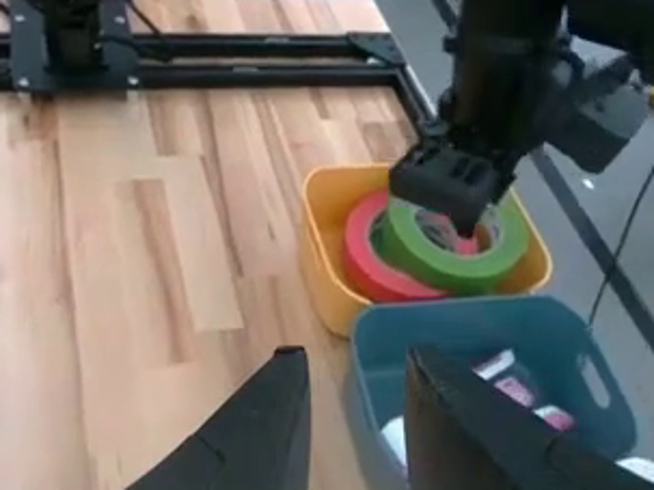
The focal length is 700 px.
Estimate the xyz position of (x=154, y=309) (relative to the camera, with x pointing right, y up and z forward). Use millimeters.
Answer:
(-144, -54, 578)

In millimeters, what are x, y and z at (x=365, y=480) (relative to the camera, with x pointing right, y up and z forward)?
(29, -178, 528)

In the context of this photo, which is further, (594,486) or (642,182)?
(642,182)

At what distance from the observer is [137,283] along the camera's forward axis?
23.22 inches

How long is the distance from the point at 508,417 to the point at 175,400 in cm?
48.2

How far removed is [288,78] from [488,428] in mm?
756

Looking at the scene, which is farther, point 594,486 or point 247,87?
point 247,87

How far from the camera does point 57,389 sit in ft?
1.687

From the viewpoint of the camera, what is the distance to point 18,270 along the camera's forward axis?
0.569 m

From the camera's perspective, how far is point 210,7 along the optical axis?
86.5cm

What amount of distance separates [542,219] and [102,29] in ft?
5.240

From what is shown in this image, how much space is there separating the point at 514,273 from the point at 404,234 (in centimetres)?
10.8

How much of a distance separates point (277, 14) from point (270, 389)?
86.1cm

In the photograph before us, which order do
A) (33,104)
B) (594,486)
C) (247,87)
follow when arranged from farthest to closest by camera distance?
(247,87) > (33,104) > (594,486)

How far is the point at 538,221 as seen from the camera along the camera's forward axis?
6.733 feet

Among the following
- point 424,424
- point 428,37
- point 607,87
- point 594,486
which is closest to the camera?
point 594,486

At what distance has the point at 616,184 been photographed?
7.396ft

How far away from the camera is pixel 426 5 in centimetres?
271.4

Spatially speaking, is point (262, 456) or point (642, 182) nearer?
point (262, 456)

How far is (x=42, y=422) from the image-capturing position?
0.495 metres

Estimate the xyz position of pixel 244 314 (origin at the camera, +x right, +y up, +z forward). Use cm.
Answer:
(-7.1, -5.9, 59.7)

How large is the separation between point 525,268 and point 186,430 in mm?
314

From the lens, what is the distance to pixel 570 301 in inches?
73.86
